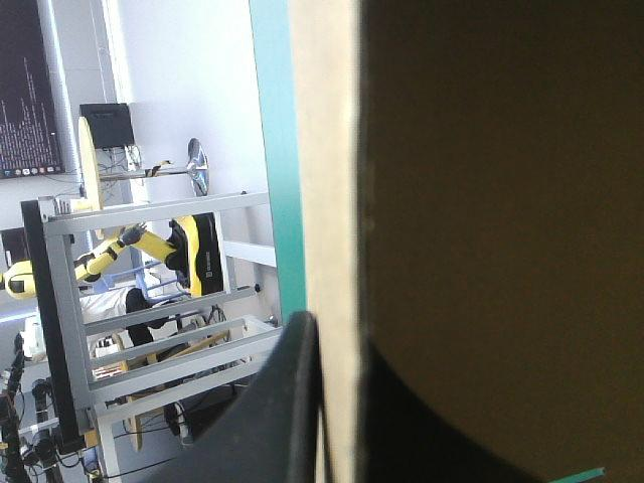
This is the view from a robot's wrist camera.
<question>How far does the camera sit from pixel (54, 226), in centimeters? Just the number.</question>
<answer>155.5</answer>
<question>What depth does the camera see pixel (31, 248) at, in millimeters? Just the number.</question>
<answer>1487</answer>
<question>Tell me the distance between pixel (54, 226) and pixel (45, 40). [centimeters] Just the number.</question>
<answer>397.9</answer>
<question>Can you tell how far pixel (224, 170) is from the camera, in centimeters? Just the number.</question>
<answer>298.2</answer>
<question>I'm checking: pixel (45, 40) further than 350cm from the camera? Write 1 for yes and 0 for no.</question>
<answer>1</answer>
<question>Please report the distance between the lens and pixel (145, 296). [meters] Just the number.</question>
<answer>3.382</answer>
